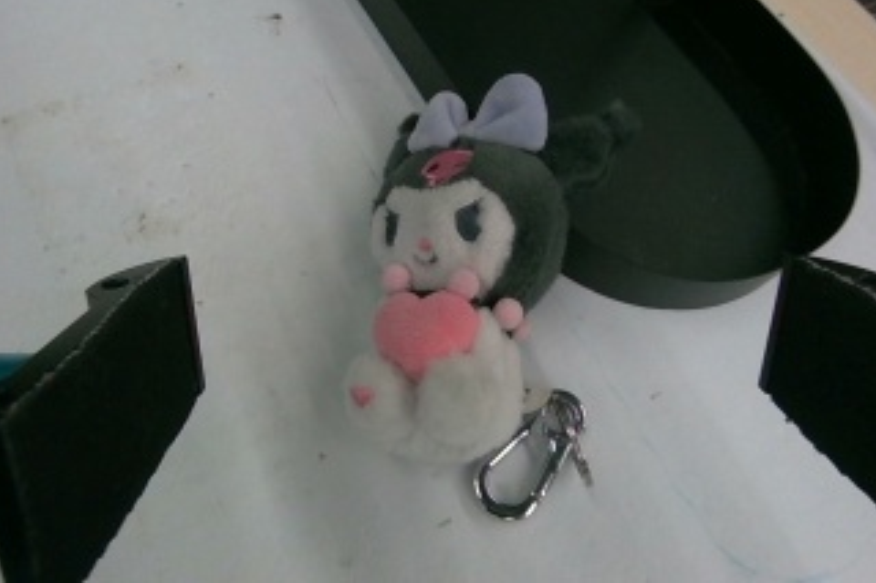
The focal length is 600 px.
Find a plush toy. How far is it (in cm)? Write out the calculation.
Position in the image: (483, 173)
Opposite edges: (390, 451), (534, 84)
Apparent size = sqrt((534 - 390)^2 + (451 - 84)^2) = 394 px
Real size: about 12.2 cm
Distance = focal length * real size / apparent size = 600 * 12.2 / 394 = 18.6 cm
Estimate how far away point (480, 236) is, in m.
0.174
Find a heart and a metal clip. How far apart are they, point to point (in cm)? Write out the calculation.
Heart: at (425, 329), depth: about 16.2 cm
Metal clip: at (559, 414), depth: about 20.6 cm
Difference across the image: about 5.9 cm
Depth difference = 20.6 - 16.2 = 4.4 cm
Straight-line distance = sqrt(difference across the image^2 + depth difference^2) = sqrt(5.9^2 + 4.4^2) = 7.4 cm
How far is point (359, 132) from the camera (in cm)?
25.0
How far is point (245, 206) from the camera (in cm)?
23.0
